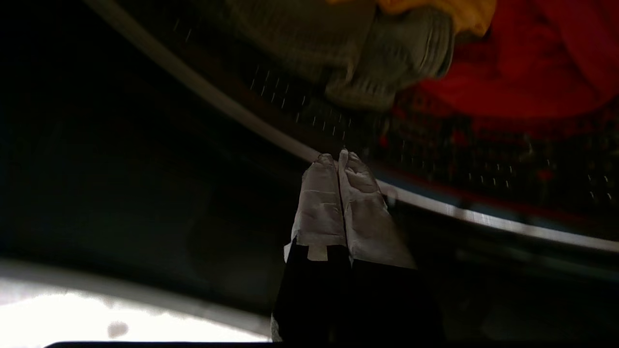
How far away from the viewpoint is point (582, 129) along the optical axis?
0.884ft

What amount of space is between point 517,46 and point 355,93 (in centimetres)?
15.0

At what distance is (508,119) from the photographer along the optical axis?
0.971 feet

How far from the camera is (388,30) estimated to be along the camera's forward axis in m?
0.27

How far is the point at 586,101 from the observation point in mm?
270

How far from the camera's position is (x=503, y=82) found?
0.29 meters

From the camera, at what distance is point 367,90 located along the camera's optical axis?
0.27m

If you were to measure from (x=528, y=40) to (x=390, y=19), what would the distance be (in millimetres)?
119

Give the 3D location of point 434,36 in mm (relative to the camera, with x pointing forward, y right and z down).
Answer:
(264, 105, -117)

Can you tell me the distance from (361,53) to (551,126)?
0.19 m

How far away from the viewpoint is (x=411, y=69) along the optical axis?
10.58 inches

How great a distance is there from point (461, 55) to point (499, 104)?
5.8 cm

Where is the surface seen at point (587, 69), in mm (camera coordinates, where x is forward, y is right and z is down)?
(253, 224, -86)

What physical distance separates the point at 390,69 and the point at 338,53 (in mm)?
49

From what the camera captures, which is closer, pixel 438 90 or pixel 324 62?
pixel 324 62

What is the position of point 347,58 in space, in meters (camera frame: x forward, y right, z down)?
(0.248, 0.029, -0.092)

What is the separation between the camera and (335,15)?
27.5cm

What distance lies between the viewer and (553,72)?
0.27m
